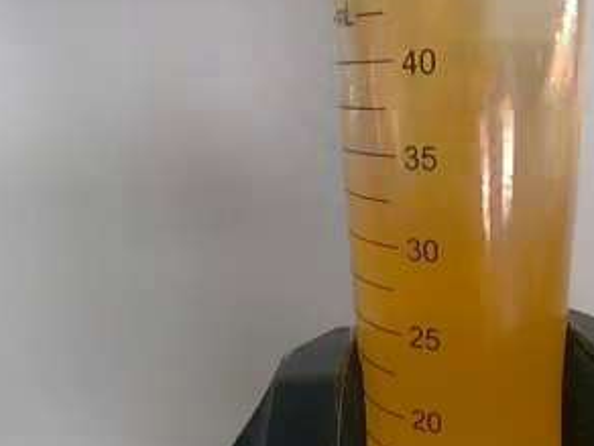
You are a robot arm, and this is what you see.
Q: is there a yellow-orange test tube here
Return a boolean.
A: true
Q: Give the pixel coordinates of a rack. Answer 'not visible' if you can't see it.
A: not visible
